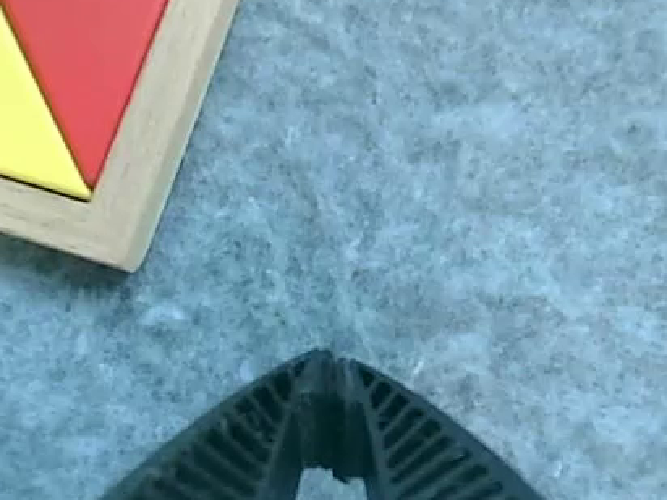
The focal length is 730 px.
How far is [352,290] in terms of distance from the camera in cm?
13.8

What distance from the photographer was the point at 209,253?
14.1 centimetres

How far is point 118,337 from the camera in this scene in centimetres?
13.9

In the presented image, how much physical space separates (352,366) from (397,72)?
0.060m

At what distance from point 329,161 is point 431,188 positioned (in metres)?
0.021

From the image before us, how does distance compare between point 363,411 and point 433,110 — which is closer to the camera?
point 363,411

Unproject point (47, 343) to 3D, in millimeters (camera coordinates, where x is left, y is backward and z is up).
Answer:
(53, -140, -17)

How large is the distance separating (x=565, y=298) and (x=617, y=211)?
0.020 metres

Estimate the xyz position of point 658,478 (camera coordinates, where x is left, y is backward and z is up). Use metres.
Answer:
(-0.058, -0.129, -0.041)

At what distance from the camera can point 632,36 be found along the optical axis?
14.1cm

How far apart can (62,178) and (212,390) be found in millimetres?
47

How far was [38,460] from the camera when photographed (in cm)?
13.6

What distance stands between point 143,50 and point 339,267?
0.055 meters

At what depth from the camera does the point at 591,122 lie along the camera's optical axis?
139 millimetres

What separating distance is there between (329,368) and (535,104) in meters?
0.065

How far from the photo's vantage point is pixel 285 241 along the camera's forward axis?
0.459ft

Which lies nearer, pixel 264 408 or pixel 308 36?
pixel 264 408

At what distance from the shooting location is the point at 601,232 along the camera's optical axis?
0.136m

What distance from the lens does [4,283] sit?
143mm

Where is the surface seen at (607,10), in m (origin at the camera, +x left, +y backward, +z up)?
(-0.055, -0.142, 0.048)
